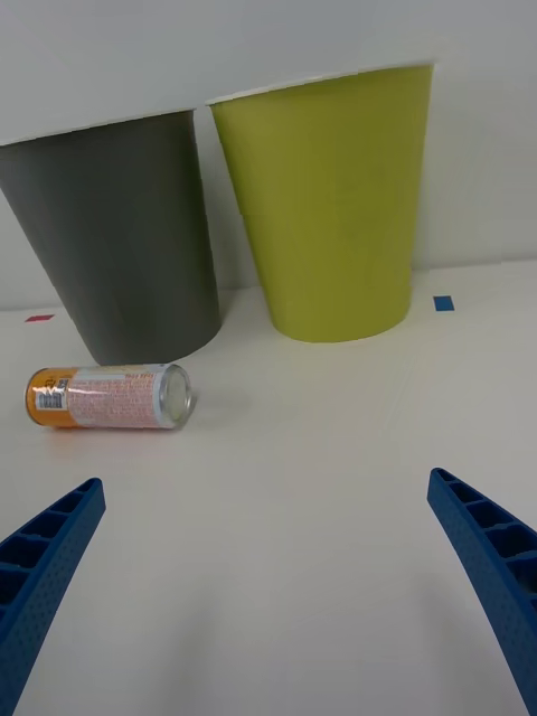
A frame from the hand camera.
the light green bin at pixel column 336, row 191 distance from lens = 14.2 inches.
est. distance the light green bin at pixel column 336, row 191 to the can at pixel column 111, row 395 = 9.7 inches.
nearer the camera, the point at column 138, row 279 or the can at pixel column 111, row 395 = The can at pixel column 111, row 395.
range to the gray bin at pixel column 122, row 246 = 15.5 inches.
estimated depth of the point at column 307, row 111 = 12.8 inches.
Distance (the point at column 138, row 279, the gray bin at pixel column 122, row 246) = 1.4 inches.
